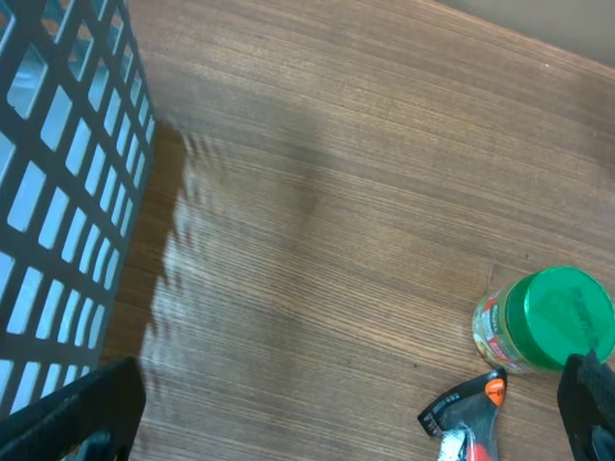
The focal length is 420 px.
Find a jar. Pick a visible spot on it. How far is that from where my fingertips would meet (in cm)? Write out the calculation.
Where the fingertips would meet: pixel (349, 378), depth ≈ 9.5 cm
Jar: pixel (545, 319), depth ≈ 25.3 cm
Forward = object depth − fingertip depth = 25.3 − 9.5 = 15.8 cm
Right of the fingertips ≈ 11.8 cm
Down from the fingertips ≈ 2.0 cm
Total distance = √(forward² + right² + down²) = √(15.8² + 11.8² + 2.0²) = 19.8 cm
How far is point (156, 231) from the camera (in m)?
0.329
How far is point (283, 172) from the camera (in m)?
0.364
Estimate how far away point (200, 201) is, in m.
0.343
